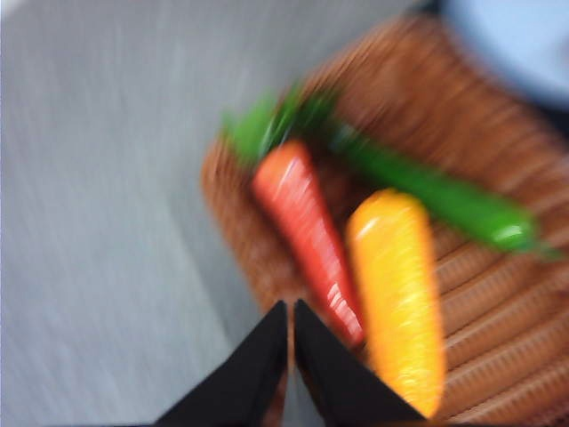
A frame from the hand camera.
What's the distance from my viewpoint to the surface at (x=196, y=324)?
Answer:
34.3 centimeters
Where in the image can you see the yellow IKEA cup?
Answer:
Not in the image
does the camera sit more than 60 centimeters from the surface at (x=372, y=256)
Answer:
No
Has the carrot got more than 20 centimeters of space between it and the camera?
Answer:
Yes
